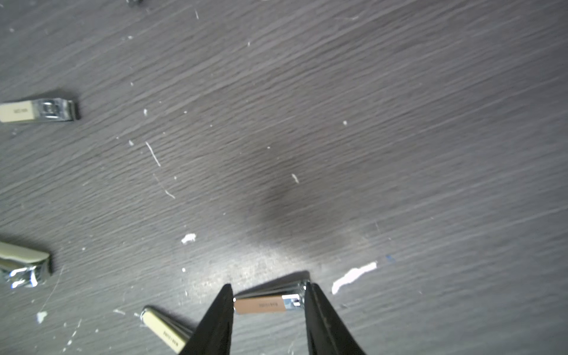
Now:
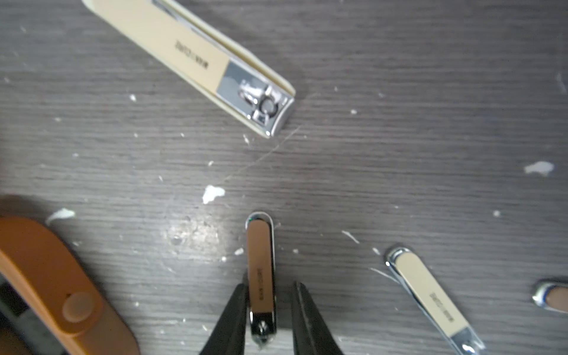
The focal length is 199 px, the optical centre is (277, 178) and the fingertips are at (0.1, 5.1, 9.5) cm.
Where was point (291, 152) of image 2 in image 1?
[66, 280]
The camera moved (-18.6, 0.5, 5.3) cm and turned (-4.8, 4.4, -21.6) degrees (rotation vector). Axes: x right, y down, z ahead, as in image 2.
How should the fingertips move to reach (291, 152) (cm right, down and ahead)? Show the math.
Same point in image 1: (66, 280)
Lens distortion: small
Corrected for the turn = (66, 280) rotated by (4.8, -4.4, 21.6) degrees = (14, 176)
Shift in x = 14 − 291 = -277 px
Pixels from centre = 14 − 277 = -263 px
Depth = (focal length × move right − pixels from centre × move ahead) / shift = (199 × (-18.6) − (-263) × 5.3) / (-277) = (-3701.4 − (-1393.9)) / (-277) = -2307.5 / (-277) = 8.3 cm
Right of the camera = (x − centre x) × depth / focal length = (291 − 277) × 8.3 / 199 = 0.6 cm
Down from the camera = (y − centre y) × depth / focal length = (152 − 178) × 8.3 / 199 = -1.1 cm
From the fingertips = (right, down, depth) − fingertips = (0.6, -1.1, 8.3) − (0.1, 5.1, 9.5) = (0.5, -6.2, -1.2) cm
Between the fingers? no
